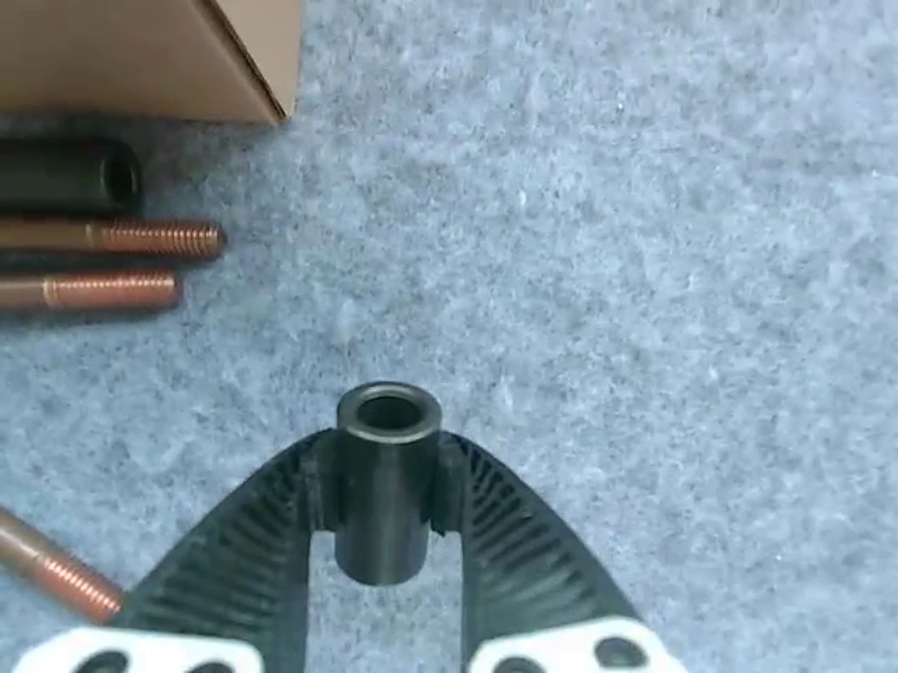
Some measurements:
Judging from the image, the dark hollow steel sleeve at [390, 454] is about 1.5 inches long.
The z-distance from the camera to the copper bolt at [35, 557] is 6.1 inches.
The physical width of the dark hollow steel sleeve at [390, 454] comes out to 0.6 inches.
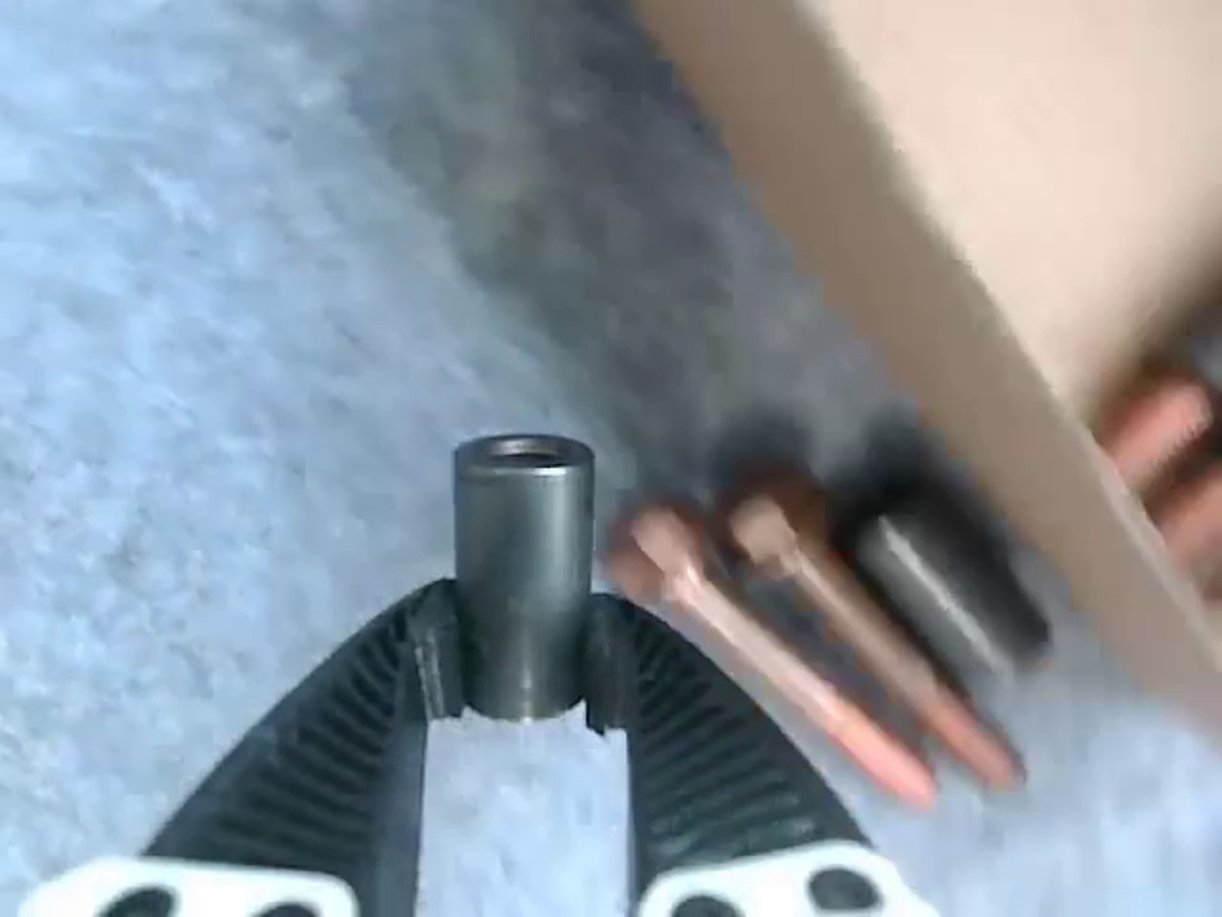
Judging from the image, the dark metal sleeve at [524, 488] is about 1.5 inches long.
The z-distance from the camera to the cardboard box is 5.5 inches.
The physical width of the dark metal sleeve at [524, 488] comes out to 0.7 inches.
